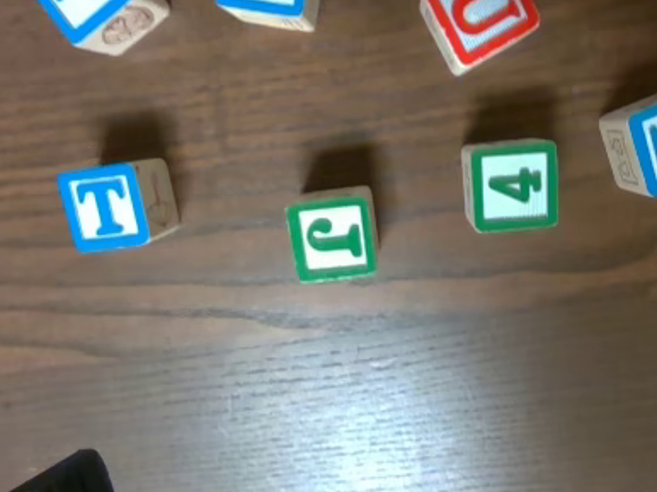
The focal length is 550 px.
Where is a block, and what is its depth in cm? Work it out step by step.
Position in the image: (118, 198)
Edges: (112, 166), (127, 247)
Span in the image = √((127 - 112)² + (247 - 166)²) = 82 px
Physical span ≈ 3.0 cm
Distance = focal length × physical span / span in the image = 550 × 3.0 / 82 = 20.1 cm
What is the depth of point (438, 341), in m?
0.245
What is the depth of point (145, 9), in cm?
19.6
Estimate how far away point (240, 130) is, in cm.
22.5
